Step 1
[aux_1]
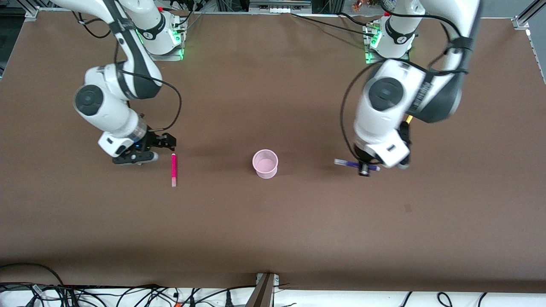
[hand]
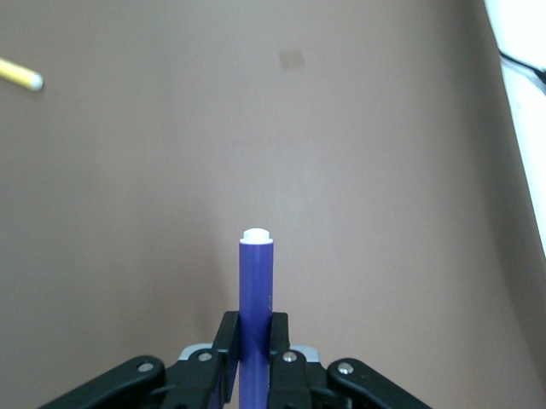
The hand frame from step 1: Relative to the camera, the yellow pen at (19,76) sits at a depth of 15 inches.
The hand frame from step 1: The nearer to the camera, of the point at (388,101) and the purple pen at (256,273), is the purple pen at (256,273).
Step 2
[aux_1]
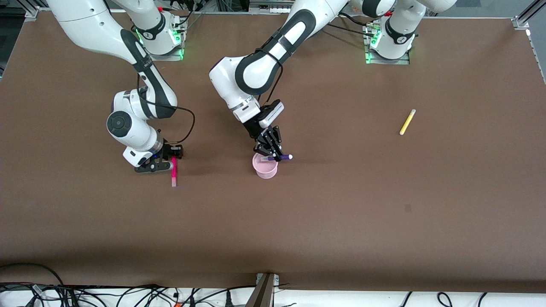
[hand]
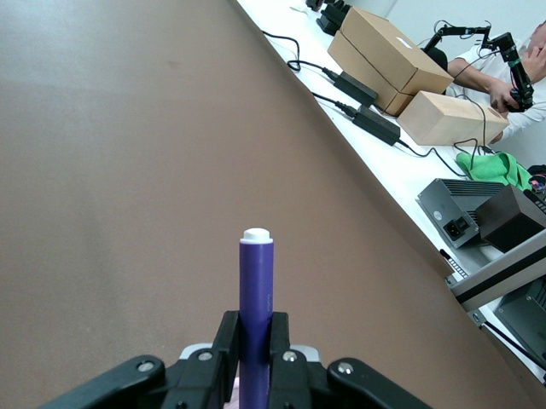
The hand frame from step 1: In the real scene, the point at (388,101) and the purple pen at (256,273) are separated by 14 inches, point to point.
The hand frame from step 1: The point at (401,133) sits 16 inches from the camera.
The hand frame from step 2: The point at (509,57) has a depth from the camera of 34 inches.
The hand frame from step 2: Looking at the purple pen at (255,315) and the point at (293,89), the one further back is the point at (293,89).
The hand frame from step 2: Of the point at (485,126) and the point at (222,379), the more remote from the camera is the point at (485,126).
